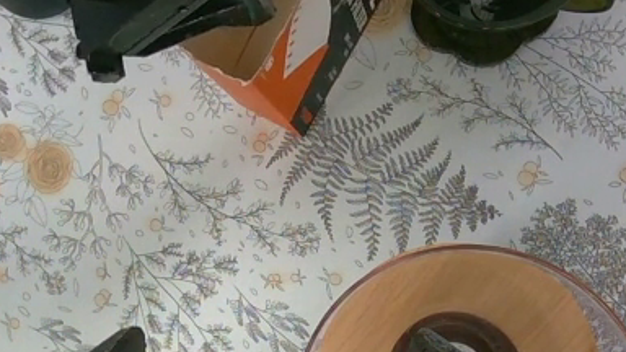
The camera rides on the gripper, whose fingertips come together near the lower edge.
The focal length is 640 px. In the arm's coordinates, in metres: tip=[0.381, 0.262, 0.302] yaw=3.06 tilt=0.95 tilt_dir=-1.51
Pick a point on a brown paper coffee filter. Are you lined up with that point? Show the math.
Brown paper coffee filter: at (501, 287)
Spot straight below the gripper: (335, 322)
Gap right in the image: about 0.072 m
Gap up in the image: about 0.015 m
Image right, in the arm's axes = (cos(yaw), sin(yaw)) = (cos(3.06), sin(3.06)) = (-0.997, 0.082)
Image up, in the arm's axes = (-sin(yaw), cos(yaw)) = (-0.082, -0.997)
Move = gap right * image right + gap up * image up = 0.072 * (-0.997, 0.082) + 0.015 * (-0.082, -0.997) = (-0.073, -0.009) m
Goal = tip + move = (0.381, 0.262) + (-0.073, -0.009) = (0.308, 0.253) m
Length of the move = sqrt((-0.073)^2 + (-0.009)^2) = 0.074 m
Lined up (within 0.02 m)? 0.074 >= 0.02, so no
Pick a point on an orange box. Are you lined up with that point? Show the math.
Orange box: at (279, 67)
Spot straight below the gripper: (335, 322)
Gap right in the image: about -0.032 m
Gap up in the image: about 0.134 m
Image right, in the arm's axes = (cos(yaw), sin(yaw)) = (cos(3.06), sin(3.06)) = (-0.997, 0.082)
Image up, in the arm's axes = (-sin(yaw), cos(yaw)) = (-0.082, -0.997)
Move = gap right * image right + gap up * image up = -0.032 * (-0.997, 0.082) + 0.134 * (-0.082, -0.997) = (0.021, -0.136) m
Goal = tip + move = (0.381, 0.262) + (0.021, -0.136) = (0.402, 0.126) m
Length of the move = sqrt(0.021^2 + (-0.136)^2) = 0.138 m
Lined up (within 0.02 m)? 0.138 >= 0.02, so no
